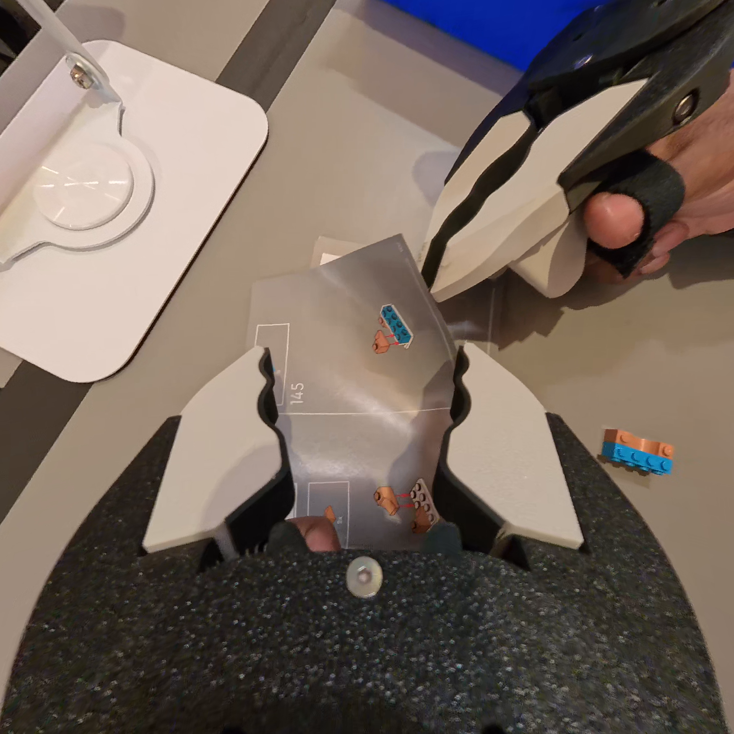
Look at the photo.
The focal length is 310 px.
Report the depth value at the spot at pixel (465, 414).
Close to 88 millimetres.
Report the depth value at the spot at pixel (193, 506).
Close to 64 millimetres.
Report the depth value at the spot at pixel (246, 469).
Close to 72 millimetres.
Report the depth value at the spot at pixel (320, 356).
Close to 173 millimetres.
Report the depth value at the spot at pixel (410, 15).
Close to 241 millimetres.
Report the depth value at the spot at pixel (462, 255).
Close to 124 millimetres.
